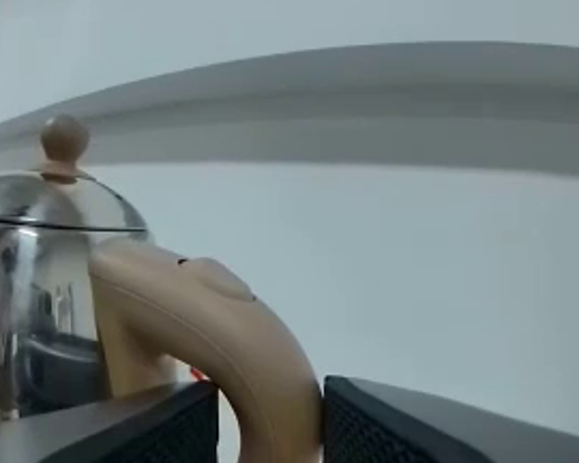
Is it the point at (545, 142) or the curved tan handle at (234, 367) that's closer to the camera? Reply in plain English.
Of the curved tan handle at (234, 367) and the point at (545, 142), the one nearer the lens is the curved tan handle at (234, 367).
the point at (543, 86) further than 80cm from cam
nope
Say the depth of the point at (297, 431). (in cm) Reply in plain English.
The point at (297, 431) appears at a camera distance of 9.8cm.
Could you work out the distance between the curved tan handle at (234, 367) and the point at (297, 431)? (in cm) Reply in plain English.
A straight line from the curved tan handle at (234, 367) to the point at (297, 431) would be 3.1cm long.
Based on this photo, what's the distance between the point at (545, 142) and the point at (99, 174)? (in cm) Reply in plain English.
The point at (545, 142) and the point at (99, 174) are 105.8cm apart.
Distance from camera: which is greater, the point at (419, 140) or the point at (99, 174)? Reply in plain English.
Of the point at (419, 140) and the point at (99, 174), the camera is farther from the point at (99, 174).
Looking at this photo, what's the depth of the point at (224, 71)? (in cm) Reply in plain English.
From where the picture was taken, the point at (224, 71) is about 54.7cm away.
